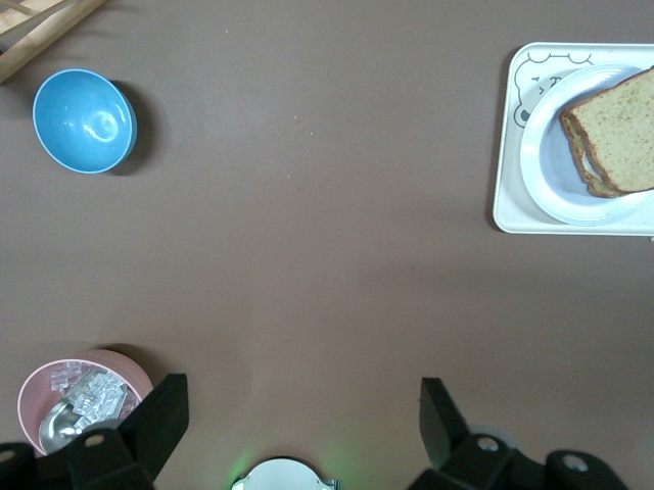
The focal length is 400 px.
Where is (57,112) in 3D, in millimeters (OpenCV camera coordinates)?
(-377, -189, 543)

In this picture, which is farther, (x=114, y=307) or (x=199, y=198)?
(x=114, y=307)

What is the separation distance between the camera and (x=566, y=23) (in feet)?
1.782

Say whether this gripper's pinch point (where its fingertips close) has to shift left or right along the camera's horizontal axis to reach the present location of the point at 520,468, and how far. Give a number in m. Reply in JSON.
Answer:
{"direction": "right", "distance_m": 0.060}

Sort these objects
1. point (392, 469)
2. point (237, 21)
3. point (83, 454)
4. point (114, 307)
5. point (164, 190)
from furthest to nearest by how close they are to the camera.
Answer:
point (392, 469), point (114, 307), point (164, 190), point (237, 21), point (83, 454)

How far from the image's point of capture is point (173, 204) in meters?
0.607

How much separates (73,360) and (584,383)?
82.2 centimetres

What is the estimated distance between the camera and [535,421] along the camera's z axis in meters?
0.684

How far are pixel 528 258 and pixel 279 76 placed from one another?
1.537ft

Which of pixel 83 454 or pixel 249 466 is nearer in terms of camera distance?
pixel 83 454

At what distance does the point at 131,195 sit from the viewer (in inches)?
23.78

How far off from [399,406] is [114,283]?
516mm

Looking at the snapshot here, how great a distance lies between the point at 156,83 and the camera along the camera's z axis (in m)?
0.566

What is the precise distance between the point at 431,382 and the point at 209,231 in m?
0.528

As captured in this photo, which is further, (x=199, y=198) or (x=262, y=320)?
(x=262, y=320)

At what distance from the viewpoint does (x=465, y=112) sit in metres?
0.571

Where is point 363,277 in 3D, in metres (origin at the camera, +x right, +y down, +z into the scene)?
(0.052, 0.044, 0.629)

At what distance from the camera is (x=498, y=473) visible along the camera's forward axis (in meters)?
0.094

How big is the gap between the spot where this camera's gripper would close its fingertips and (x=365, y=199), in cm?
46.2

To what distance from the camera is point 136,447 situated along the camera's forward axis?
114 mm

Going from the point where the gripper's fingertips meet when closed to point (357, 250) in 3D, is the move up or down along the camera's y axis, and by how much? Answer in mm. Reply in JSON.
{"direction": "up", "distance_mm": 61}

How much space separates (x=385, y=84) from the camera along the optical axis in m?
0.564

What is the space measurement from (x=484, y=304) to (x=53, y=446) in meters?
0.721

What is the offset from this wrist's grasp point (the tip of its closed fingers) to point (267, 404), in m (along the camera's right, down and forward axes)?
(-0.099, 0.207, 0.519)

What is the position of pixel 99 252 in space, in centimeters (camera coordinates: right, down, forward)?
(-36.6, 0.5, 62.5)

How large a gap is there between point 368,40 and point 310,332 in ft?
1.473

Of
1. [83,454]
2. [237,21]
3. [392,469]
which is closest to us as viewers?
[83,454]
